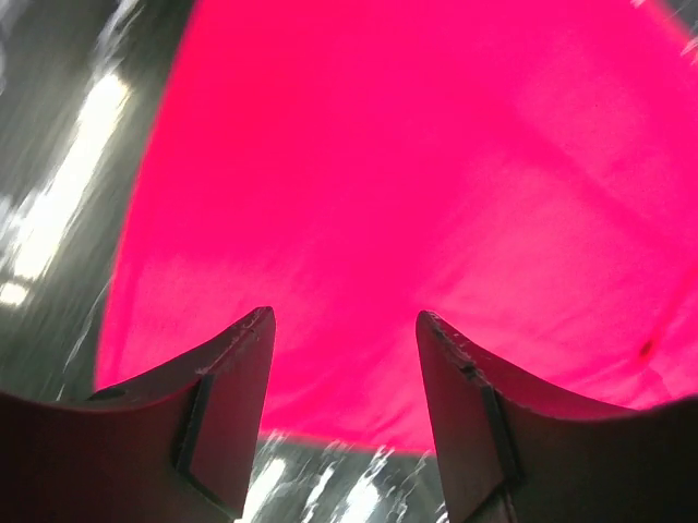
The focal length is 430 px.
[request] the camera and the point at column 243, row 485 less than 2 inches apart?
[reply] No
[request] What's the range from the camera to the point at column 527, row 330?
[reply] 12.5 inches
[request] how far the point at column 466, row 231 from the point at column 527, row 330
[reply] 4.1 inches
[request] If I drew a straight line from the point at column 134, row 390 to the point at column 96, row 136, how long would it be?
[reply] 6.2 inches
[request] Where along the depth axis is the point at column 466, row 231, counting from the camera?
[reply] 10.5 inches
